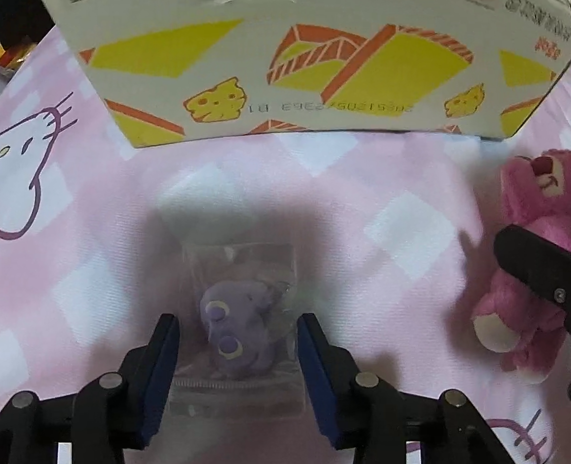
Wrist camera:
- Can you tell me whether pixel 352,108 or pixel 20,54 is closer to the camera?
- Pixel 352,108
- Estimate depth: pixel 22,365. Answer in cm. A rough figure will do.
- 10 cm
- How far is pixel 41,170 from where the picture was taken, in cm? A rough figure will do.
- 14 cm
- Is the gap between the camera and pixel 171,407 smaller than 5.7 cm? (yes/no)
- No
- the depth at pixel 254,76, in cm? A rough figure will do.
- 11 cm
